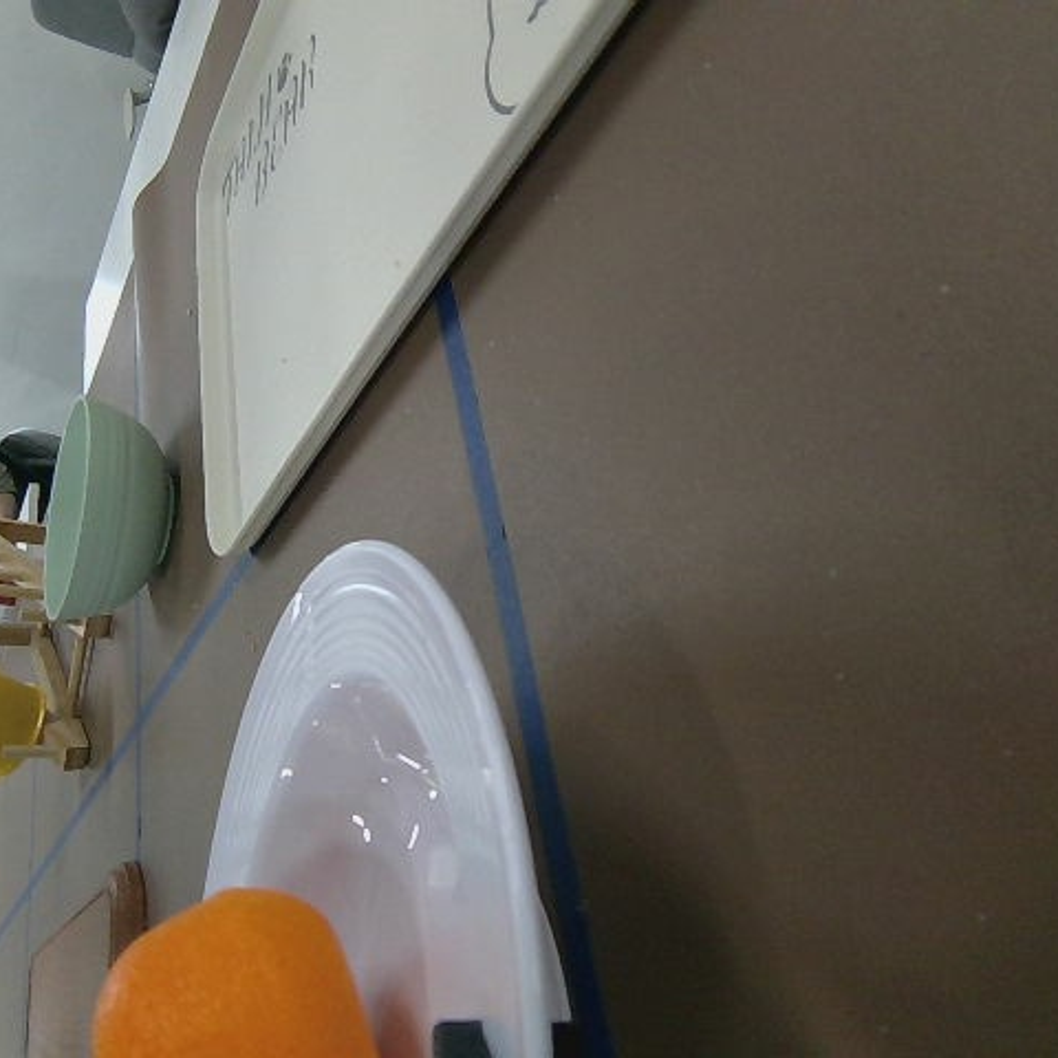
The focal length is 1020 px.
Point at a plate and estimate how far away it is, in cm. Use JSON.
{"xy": [369, 803], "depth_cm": 24.8}
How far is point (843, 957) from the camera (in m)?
0.164
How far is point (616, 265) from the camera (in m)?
0.242
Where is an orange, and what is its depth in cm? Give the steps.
Position in the image: (243, 975)
Edge pixels: (109, 973), (349, 973)
Apparent size = 349 − 109 = 240 px
Actual size ≈ 4.6 cm
Depth = focal length × actual size ÷ apparent size = 1020 × 4.6 ÷ 240 = 19.6 cm
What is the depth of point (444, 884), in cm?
20.3
